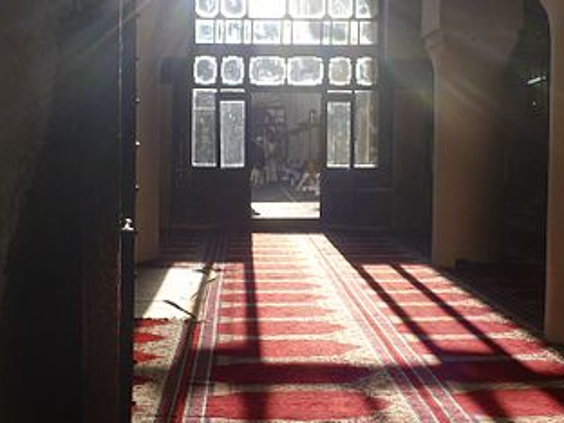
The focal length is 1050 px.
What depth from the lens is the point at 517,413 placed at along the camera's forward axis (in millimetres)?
4411

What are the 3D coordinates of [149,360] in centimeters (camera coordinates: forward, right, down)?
(552, -68, 77)

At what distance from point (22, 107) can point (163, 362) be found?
140 inches

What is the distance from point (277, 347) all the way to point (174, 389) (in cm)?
118

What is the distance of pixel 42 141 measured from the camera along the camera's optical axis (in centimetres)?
214

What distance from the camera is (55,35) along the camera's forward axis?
2185mm

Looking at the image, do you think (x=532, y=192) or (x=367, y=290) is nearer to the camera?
(x=367, y=290)

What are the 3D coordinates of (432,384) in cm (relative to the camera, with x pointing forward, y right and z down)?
(500, 72, 82)

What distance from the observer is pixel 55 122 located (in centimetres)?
217

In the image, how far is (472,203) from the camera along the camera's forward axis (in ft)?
32.5

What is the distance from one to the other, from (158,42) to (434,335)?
20.3 feet

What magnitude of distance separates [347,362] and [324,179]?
9.58m

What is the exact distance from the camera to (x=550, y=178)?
616cm

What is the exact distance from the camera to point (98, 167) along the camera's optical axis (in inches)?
89.0

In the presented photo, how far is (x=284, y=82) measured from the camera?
15.0 m

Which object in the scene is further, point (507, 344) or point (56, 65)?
point (507, 344)

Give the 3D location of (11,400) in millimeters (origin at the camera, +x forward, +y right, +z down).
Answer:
(2082, -522, 365)

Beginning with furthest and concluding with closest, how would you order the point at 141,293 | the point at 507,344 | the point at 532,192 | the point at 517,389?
the point at 532,192, the point at 141,293, the point at 507,344, the point at 517,389

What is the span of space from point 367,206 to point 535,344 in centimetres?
887

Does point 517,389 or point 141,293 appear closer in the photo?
point 517,389

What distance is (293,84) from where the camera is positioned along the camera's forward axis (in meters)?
15.0

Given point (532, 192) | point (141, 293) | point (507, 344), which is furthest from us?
point (532, 192)

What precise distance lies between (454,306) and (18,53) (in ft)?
19.5
